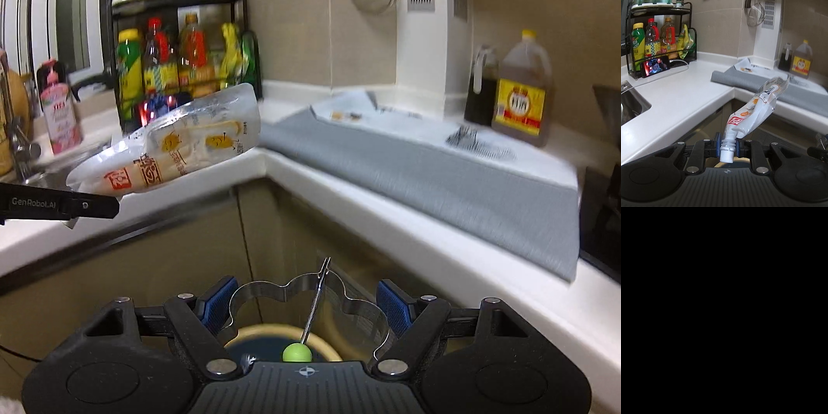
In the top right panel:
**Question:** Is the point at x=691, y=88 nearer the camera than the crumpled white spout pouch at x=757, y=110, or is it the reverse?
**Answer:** the crumpled white spout pouch at x=757, y=110

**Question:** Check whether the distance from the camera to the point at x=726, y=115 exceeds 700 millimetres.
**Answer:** no

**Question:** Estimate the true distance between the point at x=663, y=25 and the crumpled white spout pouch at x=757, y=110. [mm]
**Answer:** 657 millimetres

